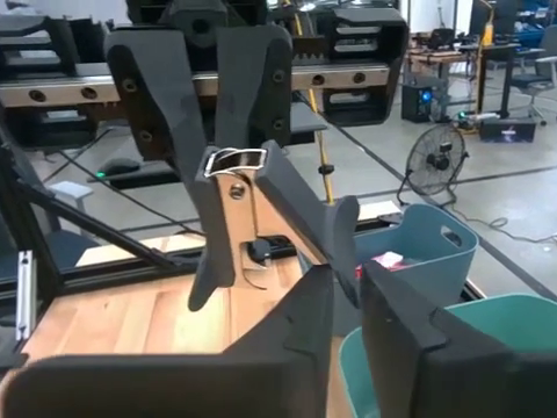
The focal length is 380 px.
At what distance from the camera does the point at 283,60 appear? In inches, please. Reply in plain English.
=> In this image, the depth of the point at 283,60 is roughly 6 inches.
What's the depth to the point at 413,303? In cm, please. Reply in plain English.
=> The distance between the lens and the point at 413,303 is 7 centimeters.
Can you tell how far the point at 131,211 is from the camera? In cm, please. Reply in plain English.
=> From where the picture was taken, the point at 131,211 is about 320 centimeters away.
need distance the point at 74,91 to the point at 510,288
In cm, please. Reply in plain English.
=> The straight-line distance between the point at 74,91 and the point at 510,288 is 216 centimeters.
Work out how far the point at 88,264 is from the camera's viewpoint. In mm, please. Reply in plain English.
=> Looking through the camera, the point at 88,264 is about 847 millimeters away.
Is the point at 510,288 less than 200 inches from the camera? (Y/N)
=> Y
